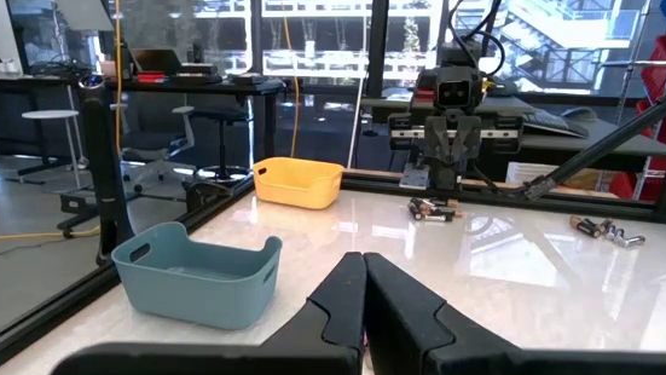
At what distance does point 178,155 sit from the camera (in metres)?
3.422

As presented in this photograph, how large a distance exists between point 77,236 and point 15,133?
183.1 cm

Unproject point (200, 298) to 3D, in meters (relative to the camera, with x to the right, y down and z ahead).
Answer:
(-0.118, 0.098, 0.337)

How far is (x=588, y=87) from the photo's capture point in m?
2.531

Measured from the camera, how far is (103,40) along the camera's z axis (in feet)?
10.433

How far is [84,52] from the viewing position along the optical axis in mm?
3242

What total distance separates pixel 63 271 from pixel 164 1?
2299mm

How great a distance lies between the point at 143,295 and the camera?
36.0 cm

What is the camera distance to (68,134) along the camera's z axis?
10.870ft

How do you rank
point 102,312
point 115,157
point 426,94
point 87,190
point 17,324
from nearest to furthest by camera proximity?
point 17,324 → point 102,312 → point 426,94 → point 115,157 → point 87,190

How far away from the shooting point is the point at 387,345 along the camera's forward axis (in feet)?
0.248

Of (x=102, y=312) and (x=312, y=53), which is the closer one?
(x=102, y=312)

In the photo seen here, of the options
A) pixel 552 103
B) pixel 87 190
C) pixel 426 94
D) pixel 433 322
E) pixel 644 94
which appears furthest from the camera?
pixel 87 190

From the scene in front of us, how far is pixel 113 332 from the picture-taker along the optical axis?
34.5cm

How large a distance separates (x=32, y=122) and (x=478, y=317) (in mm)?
4156

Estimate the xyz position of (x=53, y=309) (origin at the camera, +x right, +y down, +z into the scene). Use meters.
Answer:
(-0.263, 0.114, 0.350)

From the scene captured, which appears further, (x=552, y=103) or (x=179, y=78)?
(x=552, y=103)

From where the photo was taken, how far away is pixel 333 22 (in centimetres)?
295.2

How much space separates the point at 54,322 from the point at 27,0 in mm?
3985

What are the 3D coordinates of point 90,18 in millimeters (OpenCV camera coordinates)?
(-1872, -1298, 2958)

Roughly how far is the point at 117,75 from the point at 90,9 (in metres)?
1.366

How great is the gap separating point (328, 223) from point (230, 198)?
18.3 cm

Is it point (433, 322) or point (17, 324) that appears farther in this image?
point (17, 324)
